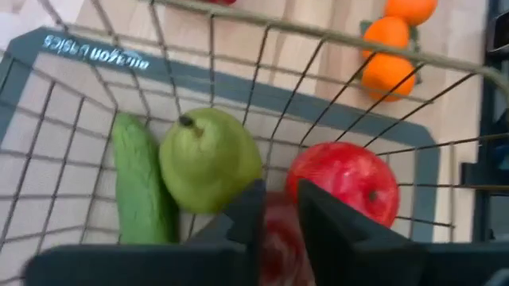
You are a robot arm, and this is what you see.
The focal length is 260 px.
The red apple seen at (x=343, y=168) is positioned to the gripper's right.
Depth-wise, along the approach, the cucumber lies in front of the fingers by 2 inches.
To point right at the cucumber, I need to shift 3 inches to the left and 2 inches down.
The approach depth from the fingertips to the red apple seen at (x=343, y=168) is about 2 inches.
